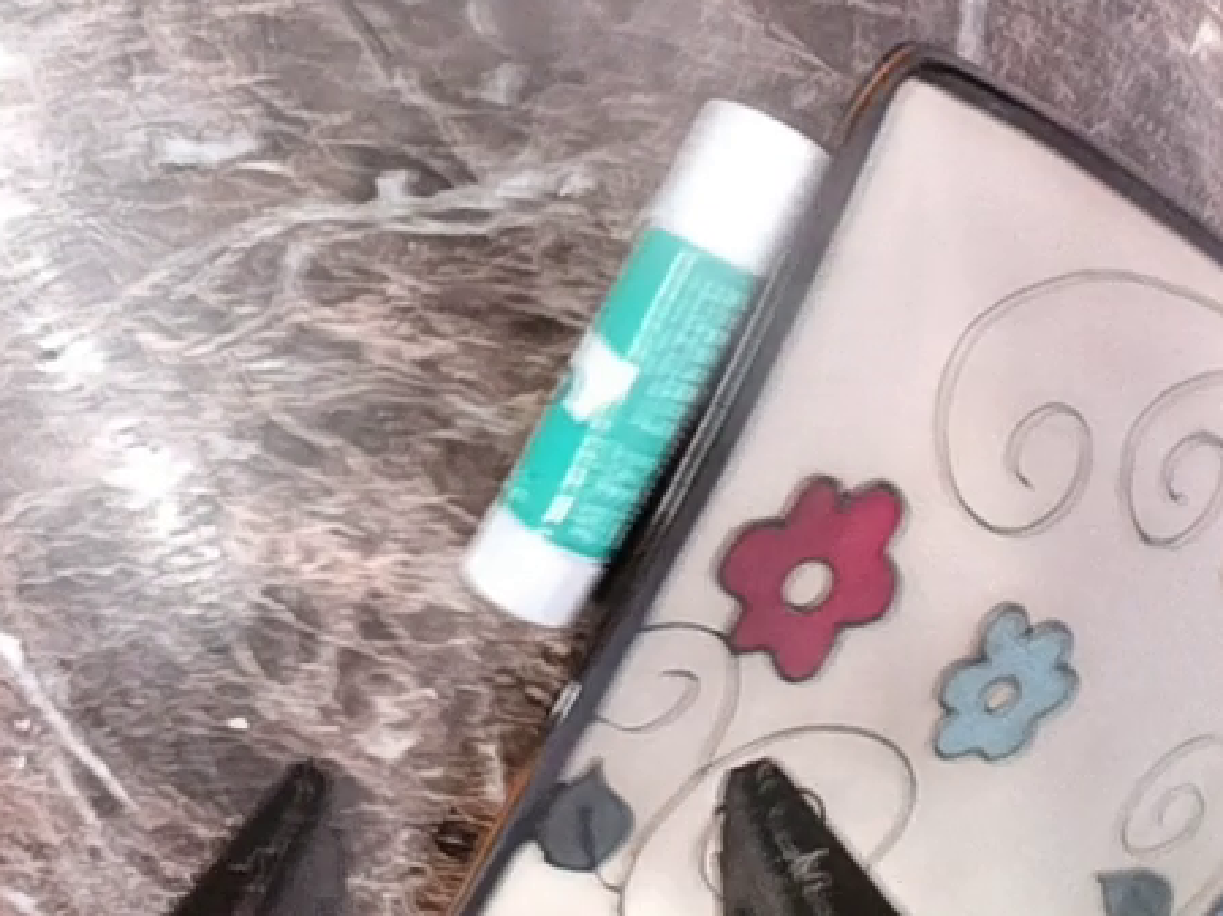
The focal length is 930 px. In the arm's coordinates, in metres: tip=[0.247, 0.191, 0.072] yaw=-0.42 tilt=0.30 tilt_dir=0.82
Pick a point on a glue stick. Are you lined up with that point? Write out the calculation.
Glue stick: at (740, 183)
Spot straight below the gripper: (507, 634)
Error right in the picture ≈ 0.033 m
Error up in the picture ≈ 0.067 m
Picture right, in the arm's axes = (cos(yaw), sin(yaw)) = (cos(-0.42), sin(-0.42)) = (0.913, -0.408)
Picture up, in the arm's axes = (-sin(yaw), cos(yaw)) = (0.408, 0.913)
Move = error right × picture right + error up × picture up = 0.033 × (0.913, -0.408) + 0.067 × (0.408, 0.913) = (0.057, 0.048) m
Goal = tip + move = (0.247, 0.191) + (0.057, 0.048) = (0.304, 0.239) m
Distance to move = √(0.057² + 0.048²) = 0.075 m
Lined up (within 0.02 m)? 0.075 ≥ 0.02, so no
